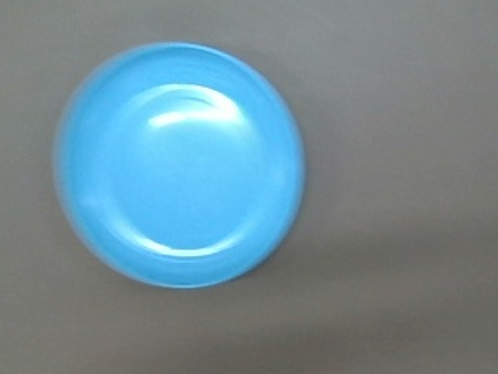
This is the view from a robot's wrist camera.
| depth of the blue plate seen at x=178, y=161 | 516 mm |
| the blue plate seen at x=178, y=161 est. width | 202 mm |
